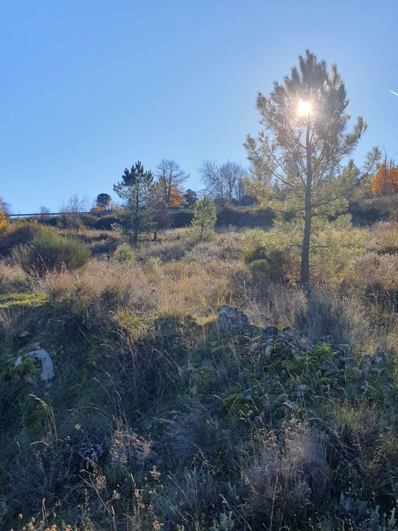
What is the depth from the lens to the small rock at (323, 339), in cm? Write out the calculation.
Edges: (315, 341), (332, 341)
Physical size parallel to the image plane ≈ 21.4 cm
Size in pixels = 332 - 315 = 17 px
Focal length ≈ 330 px
Depth = focal length · physical size / size in pixels = 330 · 21.4 / 17 = 415.4 cm
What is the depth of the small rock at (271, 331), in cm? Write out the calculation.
Edges: (261, 332), (278, 332)
Physical size parallel to the image plane ≈ 21.1 cm
Size in pixels = 278 - 261 = 17 px
Depth = focal length · physical size / size in pixels = 330 · 21.1 / 17 = 409.6 cm
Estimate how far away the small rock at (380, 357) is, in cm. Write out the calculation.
Edges: (374, 350), (386, 363)
Physical size parallel to the image plane ≈ 19.6 cm
Size in pixels = √((386 - 374)² + (363 - 350)²) = 18 px
Depth = focal length · physical size / size in pixels = 330 · 19.6 / 18 = 359.3 cm
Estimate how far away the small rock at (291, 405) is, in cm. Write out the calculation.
Edges: (283, 401), (298, 408)
Physical size parallel to the image plane ≈ 14.5 cm
Size in pixels = √((298 - 283)² + (408 - 401)²) = 17 px
Depth = focal length · physical size / size in pixels = 330 · 14.5 / 17 = 281.5 cm
